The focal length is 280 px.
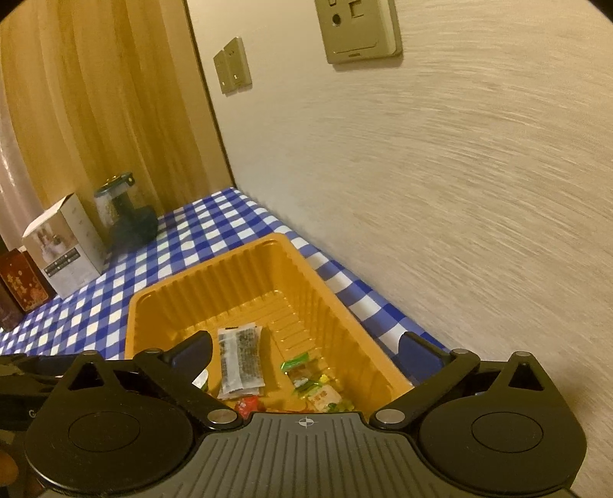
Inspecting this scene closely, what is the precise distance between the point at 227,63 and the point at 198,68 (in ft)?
0.740

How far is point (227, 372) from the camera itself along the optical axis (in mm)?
251

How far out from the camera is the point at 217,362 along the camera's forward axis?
294 millimetres

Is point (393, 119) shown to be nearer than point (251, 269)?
Yes

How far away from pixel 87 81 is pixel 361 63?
649 mm

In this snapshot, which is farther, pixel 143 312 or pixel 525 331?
pixel 143 312

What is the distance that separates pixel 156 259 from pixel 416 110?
515 mm

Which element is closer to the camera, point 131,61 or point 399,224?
point 399,224

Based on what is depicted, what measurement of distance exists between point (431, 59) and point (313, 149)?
0.195 m

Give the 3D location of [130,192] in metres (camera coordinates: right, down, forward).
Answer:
(-0.366, -0.152, 0.516)

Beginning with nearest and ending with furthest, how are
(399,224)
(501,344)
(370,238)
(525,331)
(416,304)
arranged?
(525,331)
(501,344)
(399,224)
(416,304)
(370,238)

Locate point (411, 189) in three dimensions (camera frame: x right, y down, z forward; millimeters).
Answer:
(85, -59, 209)

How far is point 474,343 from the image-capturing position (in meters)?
0.211

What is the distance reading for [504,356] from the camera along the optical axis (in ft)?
0.593

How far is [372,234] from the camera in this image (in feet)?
0.950

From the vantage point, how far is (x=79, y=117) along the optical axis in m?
0.449

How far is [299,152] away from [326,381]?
0.885ft

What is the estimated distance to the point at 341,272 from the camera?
0.370 m

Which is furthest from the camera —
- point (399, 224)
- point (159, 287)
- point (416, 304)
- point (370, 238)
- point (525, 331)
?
point (159, 287)

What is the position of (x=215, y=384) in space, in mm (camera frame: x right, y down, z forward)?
(-90, 122, 266)

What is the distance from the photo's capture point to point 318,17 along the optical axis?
17.9 centimetres

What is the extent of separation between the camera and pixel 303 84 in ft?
0.869

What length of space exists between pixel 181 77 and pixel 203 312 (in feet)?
1.854
